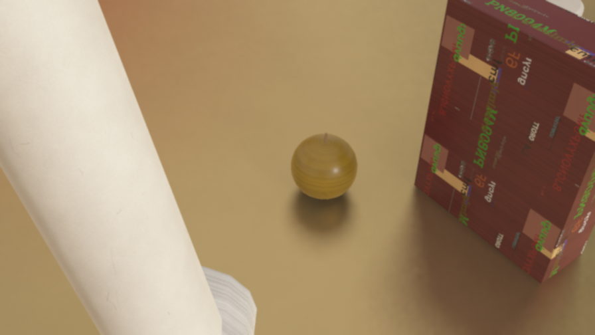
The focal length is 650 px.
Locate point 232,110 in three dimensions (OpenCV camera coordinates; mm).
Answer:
(-73, -65, 737)

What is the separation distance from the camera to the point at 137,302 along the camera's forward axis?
29.5 cm

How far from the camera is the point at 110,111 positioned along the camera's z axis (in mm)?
246

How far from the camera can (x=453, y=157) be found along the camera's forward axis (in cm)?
58.1

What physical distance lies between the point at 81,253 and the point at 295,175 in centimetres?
34.6

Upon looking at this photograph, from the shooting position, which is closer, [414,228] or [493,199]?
[493,199]

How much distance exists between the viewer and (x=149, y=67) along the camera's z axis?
802 mm

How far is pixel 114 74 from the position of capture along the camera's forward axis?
0.805 ft

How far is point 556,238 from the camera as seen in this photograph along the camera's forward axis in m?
0.52

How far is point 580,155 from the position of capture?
46.9 centimetres

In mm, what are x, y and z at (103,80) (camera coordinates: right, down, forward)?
(-72, -32, 240)

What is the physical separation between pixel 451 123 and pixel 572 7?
463 mm

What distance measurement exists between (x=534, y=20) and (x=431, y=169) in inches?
6.99

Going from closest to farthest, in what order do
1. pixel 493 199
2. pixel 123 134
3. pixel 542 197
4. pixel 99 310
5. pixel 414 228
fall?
1. pixel 123 134
2. pixel 99 310
3. pixel 542 197
4. pixel 493 199
5. pixel 414 228

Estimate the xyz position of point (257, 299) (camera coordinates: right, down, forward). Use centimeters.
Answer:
(-3.3, 10.8, 53.4)

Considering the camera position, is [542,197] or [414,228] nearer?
[542,197]

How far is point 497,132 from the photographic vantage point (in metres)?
0.53

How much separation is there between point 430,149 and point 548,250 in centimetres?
13.8

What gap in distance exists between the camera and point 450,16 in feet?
1.71

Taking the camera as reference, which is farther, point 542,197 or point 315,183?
point 315,183

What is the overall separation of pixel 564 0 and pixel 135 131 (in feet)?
2.72

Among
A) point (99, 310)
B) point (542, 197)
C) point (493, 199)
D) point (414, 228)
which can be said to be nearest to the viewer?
point (99, 310)

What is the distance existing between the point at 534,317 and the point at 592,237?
119mm
